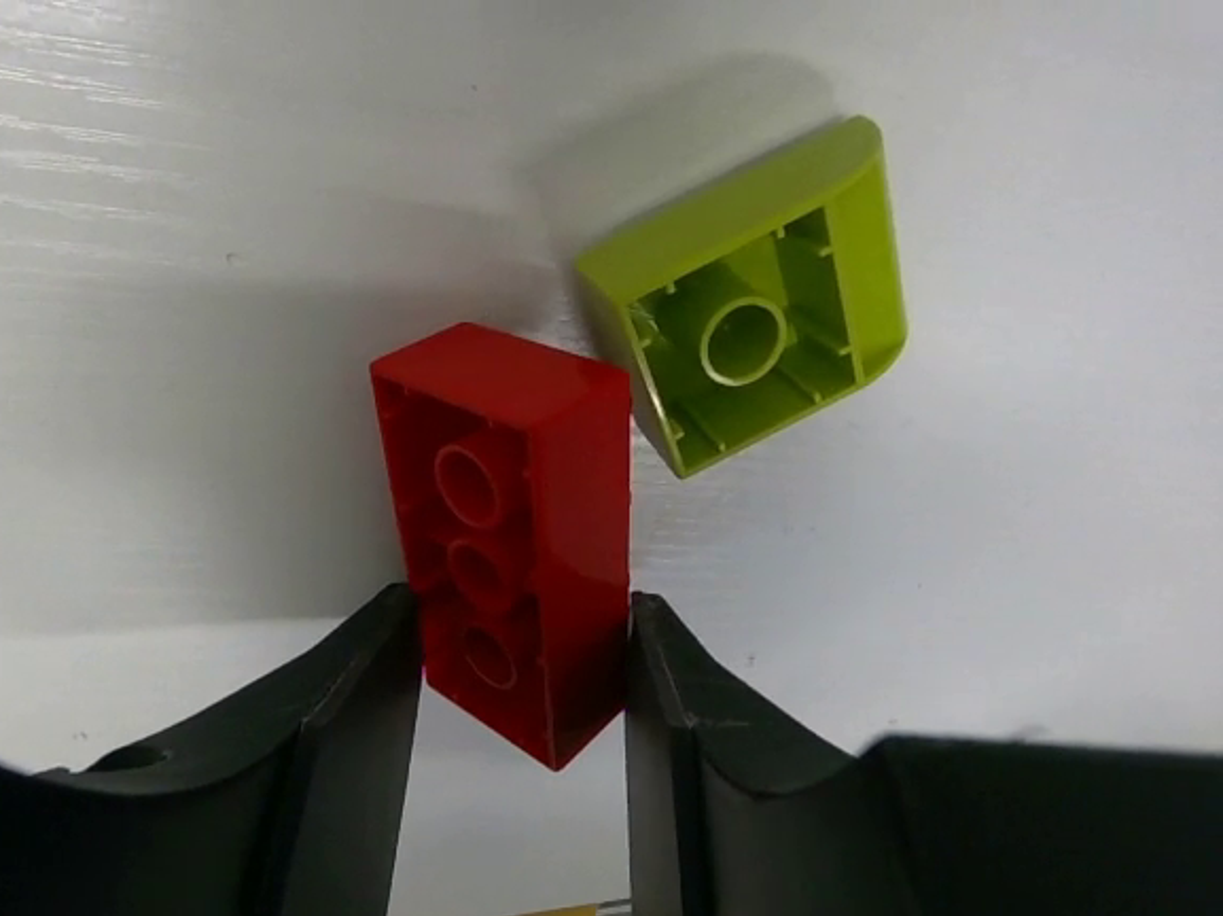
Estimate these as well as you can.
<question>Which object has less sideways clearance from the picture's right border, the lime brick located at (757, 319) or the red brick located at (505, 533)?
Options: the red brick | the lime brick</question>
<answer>the lime brick</answer>
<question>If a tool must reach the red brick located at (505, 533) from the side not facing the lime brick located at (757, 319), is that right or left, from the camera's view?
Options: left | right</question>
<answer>left</answer>
